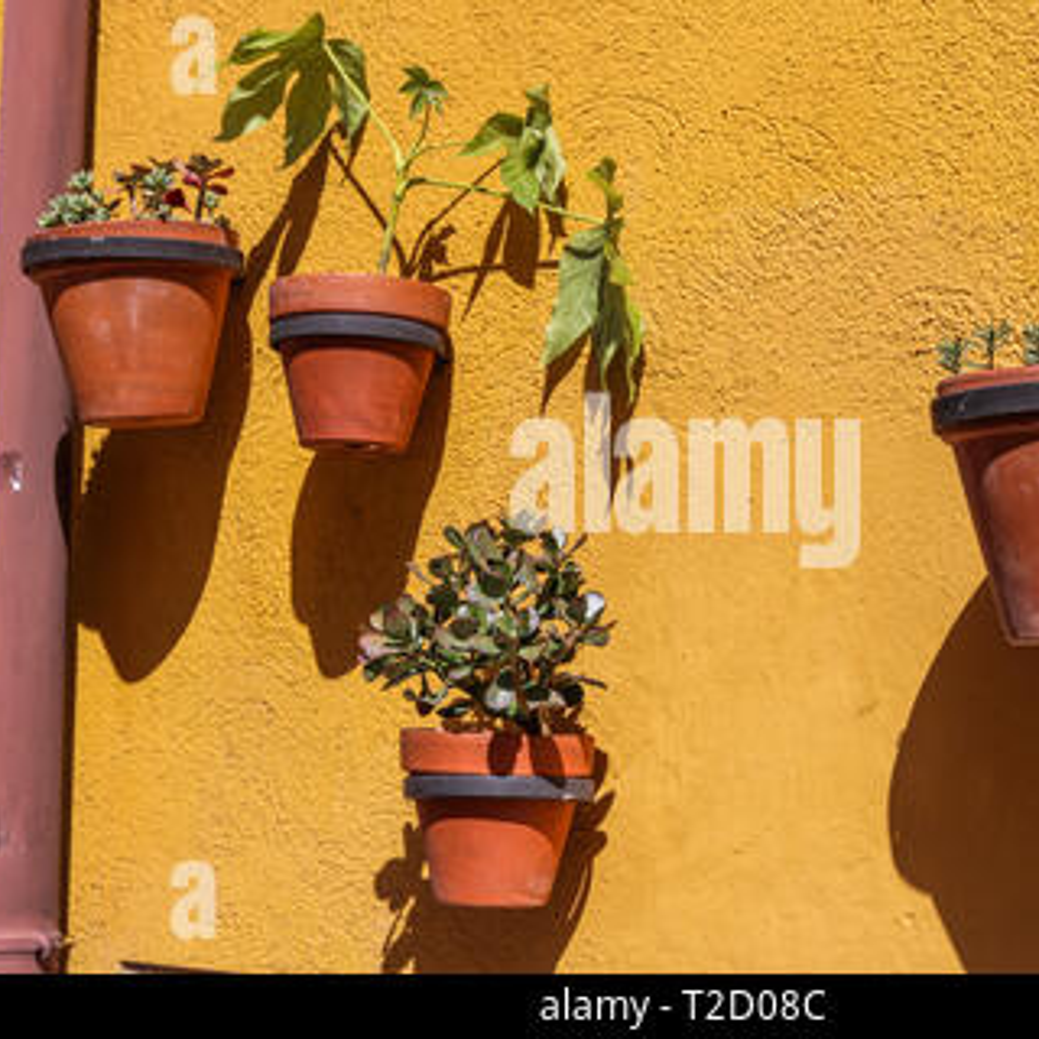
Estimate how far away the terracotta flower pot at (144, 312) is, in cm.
259.4
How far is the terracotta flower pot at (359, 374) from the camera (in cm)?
254.3
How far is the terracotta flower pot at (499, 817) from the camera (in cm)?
239.1
